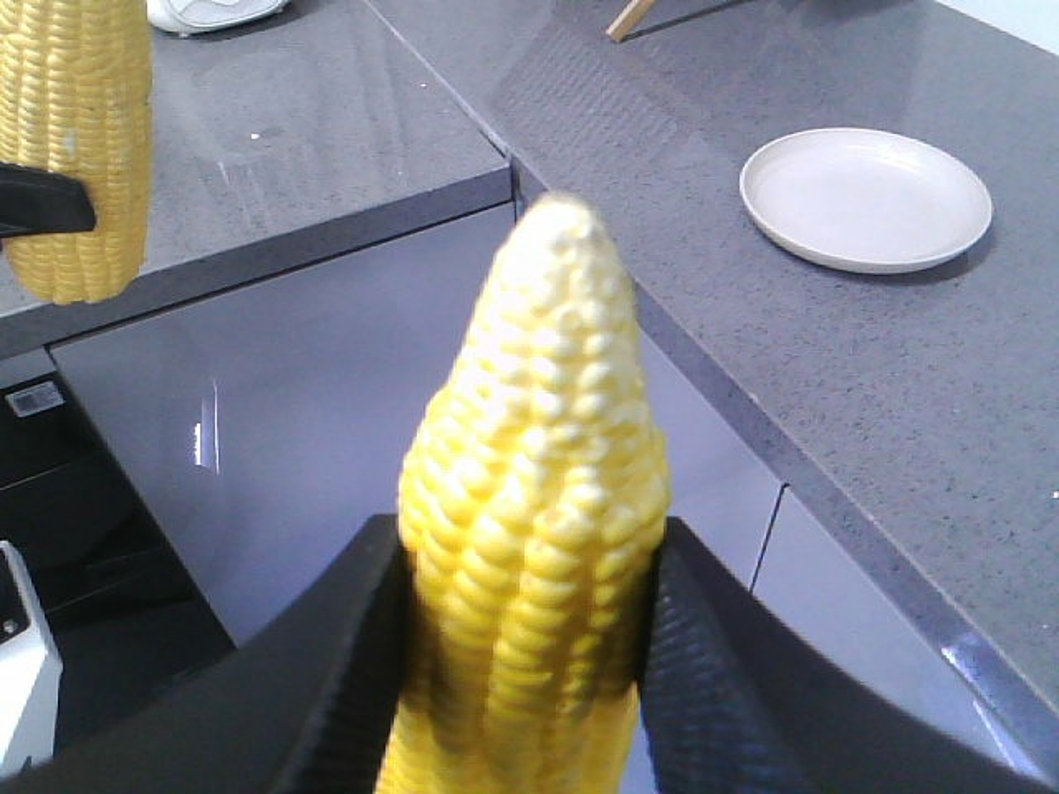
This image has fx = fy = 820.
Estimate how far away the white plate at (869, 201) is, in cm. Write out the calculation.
Real size ≈ 20.5 cm
Opposite edges: (741, 194), (993, 208)
Size in pixels = √((993 − 741)² + (208 − 194)²) = 252 px
Depth = focal length × real size / size in pixels = 820 × 20.5 / 252 = 66.7 cm
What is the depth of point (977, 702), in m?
0.485
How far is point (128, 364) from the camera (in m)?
0.759
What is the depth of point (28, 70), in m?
0.253
